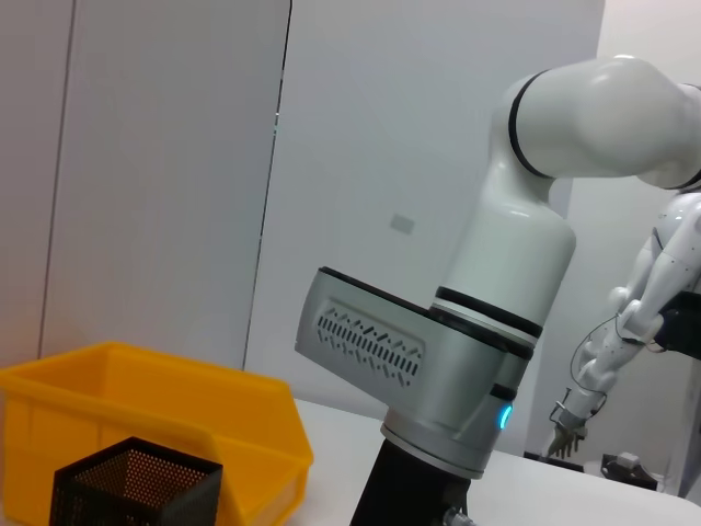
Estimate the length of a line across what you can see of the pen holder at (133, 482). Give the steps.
True size ≈ 9.6 cm
Edges: (54, 481), (220, 481)
Size in pixels = 220 − 54 = 166 px
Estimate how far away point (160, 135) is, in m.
0.679
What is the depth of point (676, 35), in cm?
236.4
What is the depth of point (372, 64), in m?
0.900
